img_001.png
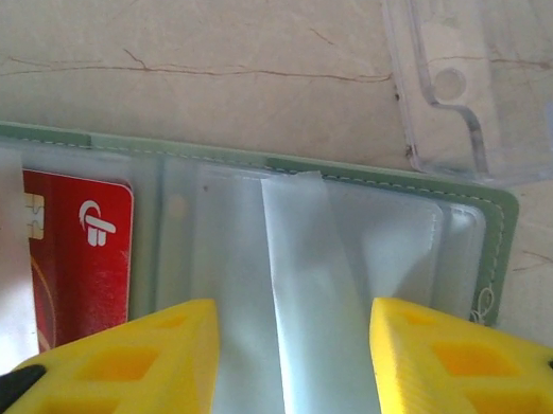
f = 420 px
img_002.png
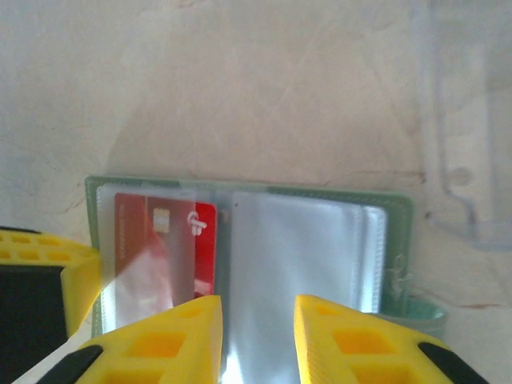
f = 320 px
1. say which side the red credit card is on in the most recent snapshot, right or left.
left
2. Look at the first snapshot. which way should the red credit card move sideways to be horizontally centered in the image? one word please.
right
